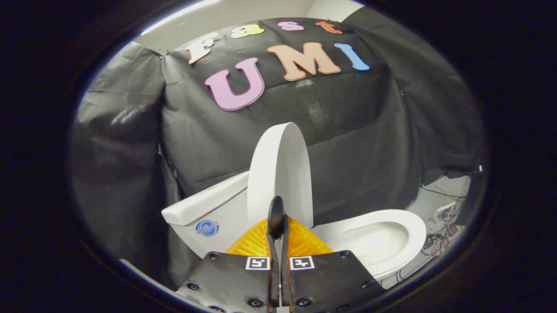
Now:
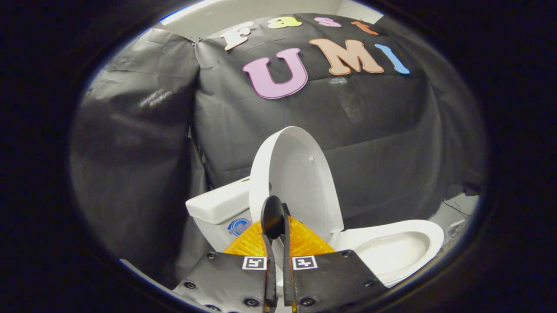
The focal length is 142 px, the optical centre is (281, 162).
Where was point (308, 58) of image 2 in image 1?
[265, 66]
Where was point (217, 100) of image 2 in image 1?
[182, 116]
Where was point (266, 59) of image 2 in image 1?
[226, 71]
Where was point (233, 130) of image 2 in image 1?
[198, 143]
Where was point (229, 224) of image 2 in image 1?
[197, 225]
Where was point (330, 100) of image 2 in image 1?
[286, 106]
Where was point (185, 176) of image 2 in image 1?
[160, 190]
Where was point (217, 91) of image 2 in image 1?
[182, 106]
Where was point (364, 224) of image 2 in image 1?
[339, 219]
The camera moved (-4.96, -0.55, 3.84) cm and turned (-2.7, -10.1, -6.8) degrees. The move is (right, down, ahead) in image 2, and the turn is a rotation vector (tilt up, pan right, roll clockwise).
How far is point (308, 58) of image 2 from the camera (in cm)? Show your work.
In image 1: (265, 66)
Lens distortion: too large to triangulate
Depth by eye ≈ 51.5 cm
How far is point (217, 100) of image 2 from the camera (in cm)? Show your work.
In image 1: (182, 116)
Lens distortion: too large to triangulate
Depth by eye ≈ 62.9 cm
